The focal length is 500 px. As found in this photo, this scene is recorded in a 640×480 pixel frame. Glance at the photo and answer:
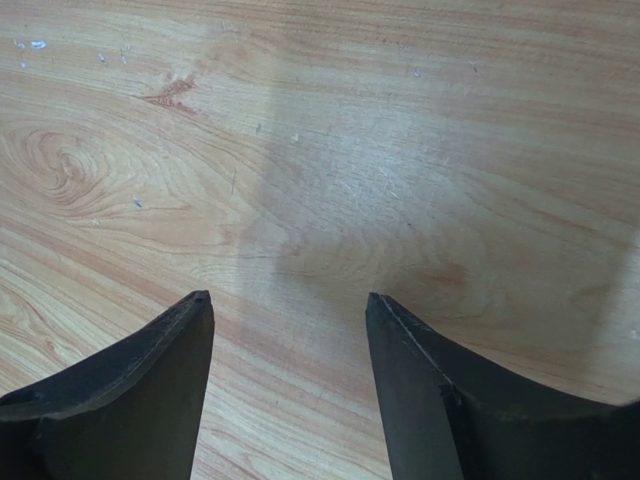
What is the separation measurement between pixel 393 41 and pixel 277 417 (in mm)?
130

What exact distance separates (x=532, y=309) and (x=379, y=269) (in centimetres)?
4.3

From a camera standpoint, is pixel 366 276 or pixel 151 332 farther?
pixel 366 276

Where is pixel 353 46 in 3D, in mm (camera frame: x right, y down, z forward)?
(9, -54, 141)

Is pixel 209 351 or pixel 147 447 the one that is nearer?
pixel 147 447

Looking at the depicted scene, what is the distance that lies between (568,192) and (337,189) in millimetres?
62

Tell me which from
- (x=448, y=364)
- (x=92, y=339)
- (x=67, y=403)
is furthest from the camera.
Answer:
(x=92, y=339)

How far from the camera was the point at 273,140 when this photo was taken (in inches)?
6.24

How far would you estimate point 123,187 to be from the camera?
0.193 metres

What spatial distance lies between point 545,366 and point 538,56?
7.9 cm

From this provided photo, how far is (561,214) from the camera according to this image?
12.6 centimetres

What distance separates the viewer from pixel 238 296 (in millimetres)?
177

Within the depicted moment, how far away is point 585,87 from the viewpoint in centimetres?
11.9

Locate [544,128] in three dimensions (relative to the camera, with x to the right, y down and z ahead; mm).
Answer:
(54, -27, 124)

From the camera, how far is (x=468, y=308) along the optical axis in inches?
5.55

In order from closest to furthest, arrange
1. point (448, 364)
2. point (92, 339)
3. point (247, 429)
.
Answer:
point (448, 364), point (247, 429), point (92, 339)

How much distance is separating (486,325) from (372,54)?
0.081 metres

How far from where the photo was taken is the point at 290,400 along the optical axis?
0.176m

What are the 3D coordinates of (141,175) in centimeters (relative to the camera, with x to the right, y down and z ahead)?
(-6.8, -2.4, 18.7)

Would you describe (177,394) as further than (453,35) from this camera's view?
No

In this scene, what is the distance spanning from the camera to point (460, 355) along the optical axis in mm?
97

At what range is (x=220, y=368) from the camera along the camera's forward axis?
0.616 feet

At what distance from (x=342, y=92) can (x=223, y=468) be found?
152mm
